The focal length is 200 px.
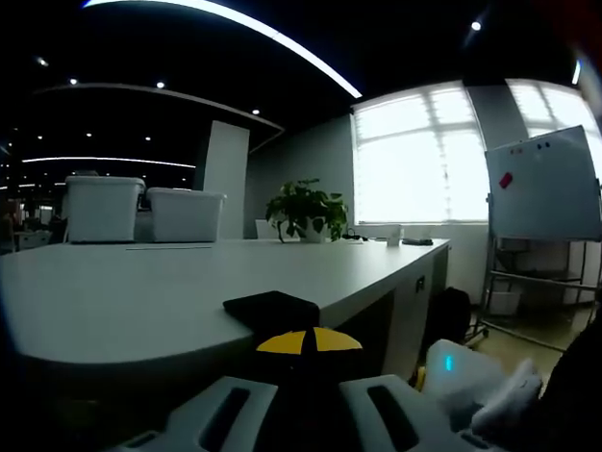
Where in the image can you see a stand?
(544, 186)

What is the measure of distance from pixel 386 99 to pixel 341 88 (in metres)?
0.84

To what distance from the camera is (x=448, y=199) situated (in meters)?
1.82

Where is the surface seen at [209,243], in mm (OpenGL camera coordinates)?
(-420, -79, -850)

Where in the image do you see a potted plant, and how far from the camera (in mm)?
(307,211), 989 mm

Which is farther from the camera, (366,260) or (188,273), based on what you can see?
(366,260)

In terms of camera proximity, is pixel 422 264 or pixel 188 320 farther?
pixel 422 264

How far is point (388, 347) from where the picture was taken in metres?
0.27

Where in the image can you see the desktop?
(139, 295)

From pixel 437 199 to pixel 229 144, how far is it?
337.9 centimetres

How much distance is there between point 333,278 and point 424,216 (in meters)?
2.30

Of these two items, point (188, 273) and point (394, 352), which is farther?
point (394, 352)

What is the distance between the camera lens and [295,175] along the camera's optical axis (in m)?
3.71

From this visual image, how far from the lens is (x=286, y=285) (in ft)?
0.69

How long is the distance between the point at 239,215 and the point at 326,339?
3.60 meters

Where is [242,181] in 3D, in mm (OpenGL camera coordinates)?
(-1068, 818, -3523)

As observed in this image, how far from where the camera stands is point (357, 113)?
2.81 metres

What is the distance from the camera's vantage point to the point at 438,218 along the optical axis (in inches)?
75.59

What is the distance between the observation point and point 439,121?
1832 millimetres

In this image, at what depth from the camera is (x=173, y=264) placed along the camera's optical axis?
0.30m
